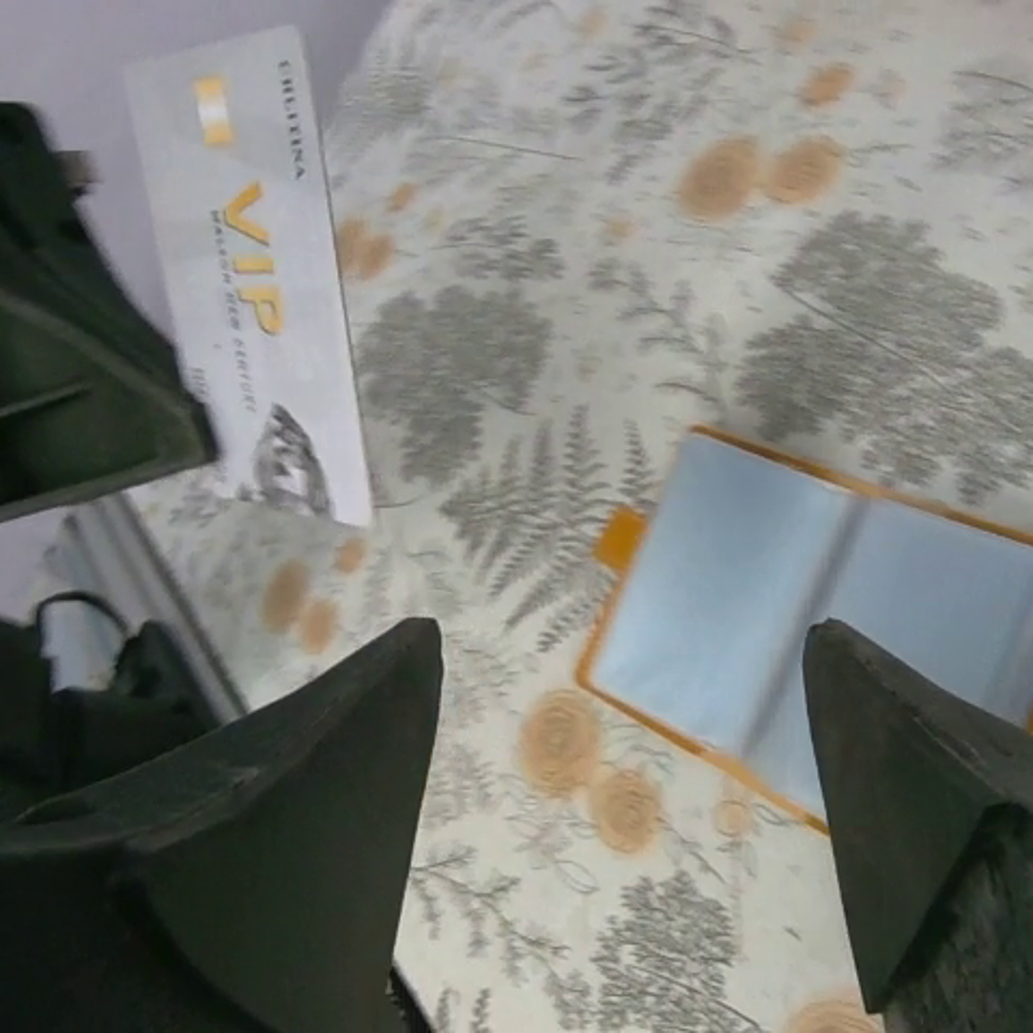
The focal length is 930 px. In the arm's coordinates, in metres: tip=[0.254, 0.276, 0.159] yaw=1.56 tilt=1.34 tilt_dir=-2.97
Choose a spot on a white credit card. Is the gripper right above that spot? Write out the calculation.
White credit card: at (220, 97)
Spot straight below the gripper: (953, 762)
Error right in the picture ≈ -0.041 m
Error up in the picture ≈ 0.092 m
Picture right, in the arm's axes = (cos(yaw), sin(yaw)) = (cos(1.56), sin(1.56)) = (0.011, 1.000)
Picture up, in the arm's axes = (-sin(yaw), cos(yaw)) = (-1.000, 0.011)
Move = error right × picture right + error up × picture up = -0.041 × (0.011, 1.000) + 0.092 × (-1.000, 0.011) = (-0.092, -0.040) m
Goal = tip + move = (0.254, 0.276) + (-0.092, -0.040) = (0.162, 0.236) m
Distance to move = √((-0.092)² + (-0.040)²) = 0.100 m
Lined up (within 0.02 m)? 0.100 ≥ 0.02, so no
